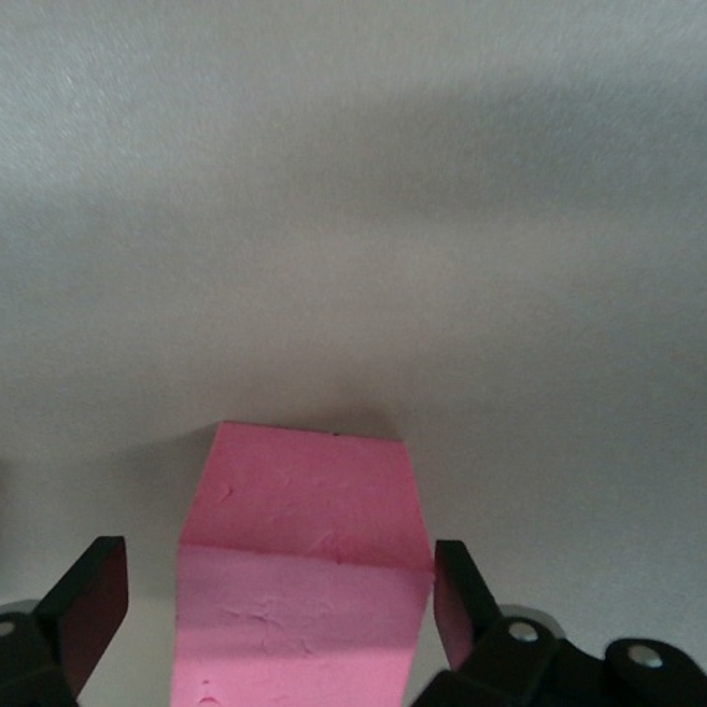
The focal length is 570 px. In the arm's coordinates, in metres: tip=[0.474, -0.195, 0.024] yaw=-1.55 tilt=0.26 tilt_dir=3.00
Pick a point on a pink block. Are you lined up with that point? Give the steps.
Pink block: pixel (305, 570)
Spot straight below the gripper: (279, 575)
Error right in the picture ≈ 0.010 m
Error up in the picture ≈ 0.024 m
Picture right, in the arm's axes = (cos(yaw), sin(yaw)) = (cos(-1.55), sin(-1.55)) = (0.021, -1.000)
Picture up, in the arm's axes = (-sin(yaw), cos(yaw)) = (1.000, 0.021)
Move = error right × picture right + error up × picture up = 0.010 × (0.021, -1.000) + 0.024 × (1.000, 0.021) = (0.024, -0.009) m
Goal = tip + move = (0.474, -0.195) + (0.024, -0.009) = (0.498, -0.204) m
Length of the move = √(0.024² + (-0.009)²) = 0.026 m
Lined up (within 0.02 m)? 0.026 ≥ 0.02, so no
